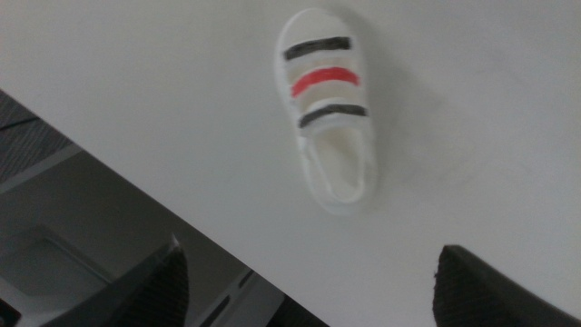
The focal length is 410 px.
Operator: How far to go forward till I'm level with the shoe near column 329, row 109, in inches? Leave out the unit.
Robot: 5.1
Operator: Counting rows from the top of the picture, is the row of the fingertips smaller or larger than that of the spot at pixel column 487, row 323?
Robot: smaller
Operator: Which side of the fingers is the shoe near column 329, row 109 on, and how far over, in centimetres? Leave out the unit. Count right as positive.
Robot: 1.6
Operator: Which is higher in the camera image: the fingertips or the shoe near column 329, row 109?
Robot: the shoe near column 329, row 109
